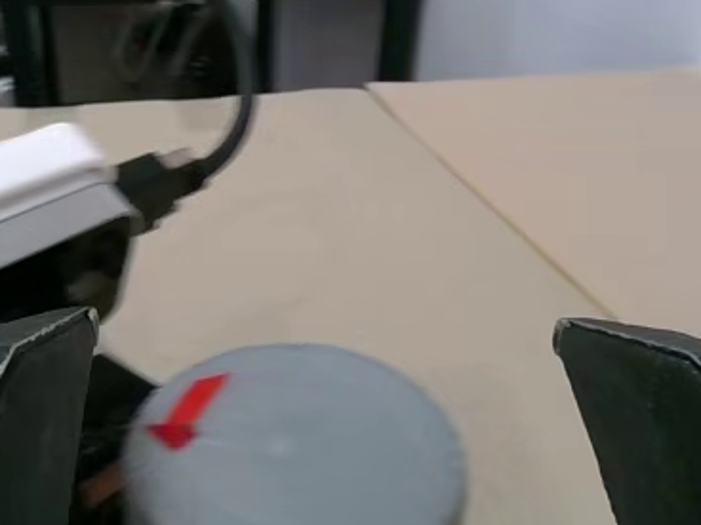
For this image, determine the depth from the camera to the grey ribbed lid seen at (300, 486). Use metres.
0.099 metres, roughly.
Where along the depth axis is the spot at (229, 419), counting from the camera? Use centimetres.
Around 10.8 centimetres.
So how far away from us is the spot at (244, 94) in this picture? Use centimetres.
Estimated at 20.6 centimetres.
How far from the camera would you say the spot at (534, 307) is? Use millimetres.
436 millimetres or so.
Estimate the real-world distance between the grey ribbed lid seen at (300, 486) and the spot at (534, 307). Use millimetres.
Best guess: 354 millimetres.
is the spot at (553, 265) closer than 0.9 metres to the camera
yes
